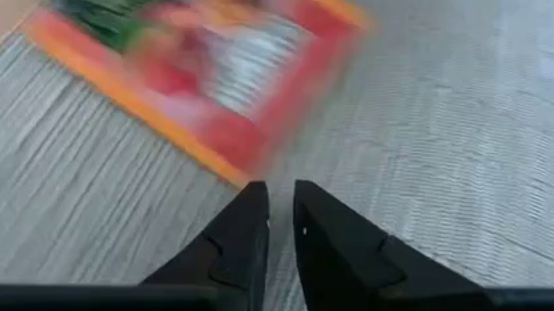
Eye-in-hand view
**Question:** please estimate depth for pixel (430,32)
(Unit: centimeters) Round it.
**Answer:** The depth of pixel (430,32) is 15 cm.

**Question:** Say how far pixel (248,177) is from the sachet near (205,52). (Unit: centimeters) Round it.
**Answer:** A straight line from pixel (248,177) to the sachet near (205,52) would be 4 cm long.

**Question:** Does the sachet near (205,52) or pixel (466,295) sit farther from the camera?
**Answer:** Between pixel (466,295) and the sachet near (205,52), the one that lies farther from the camera is the sachet near (205,52).

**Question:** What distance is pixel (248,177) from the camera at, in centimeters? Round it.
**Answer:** From the lens, pixel (248,177) is about 12 cm away.

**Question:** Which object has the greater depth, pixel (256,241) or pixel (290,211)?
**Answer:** Of pixel (256,241) and pixel (290,211), the one with the larger depth is pixel (290,211).

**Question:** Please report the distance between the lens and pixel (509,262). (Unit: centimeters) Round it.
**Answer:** The distance from the camera to pixel (509,262) comes out to 13 cm.

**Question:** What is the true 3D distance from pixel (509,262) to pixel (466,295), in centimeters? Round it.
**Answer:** Measured in 3D, the distance from pixel (509,262) to pixel (466,295) is 10 cm.

